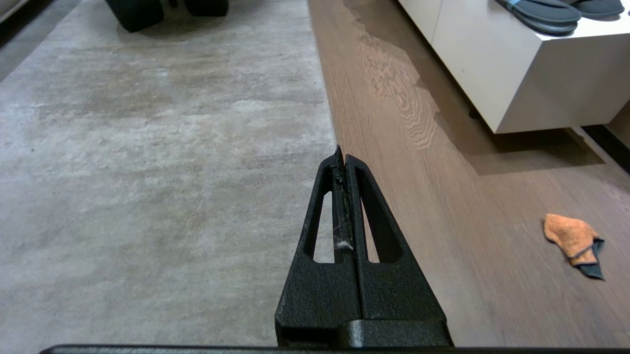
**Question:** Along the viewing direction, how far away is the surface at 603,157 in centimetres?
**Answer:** 106.2

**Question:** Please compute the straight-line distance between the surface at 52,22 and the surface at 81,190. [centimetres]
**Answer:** 147.2

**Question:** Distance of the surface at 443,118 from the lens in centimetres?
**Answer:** 120.6

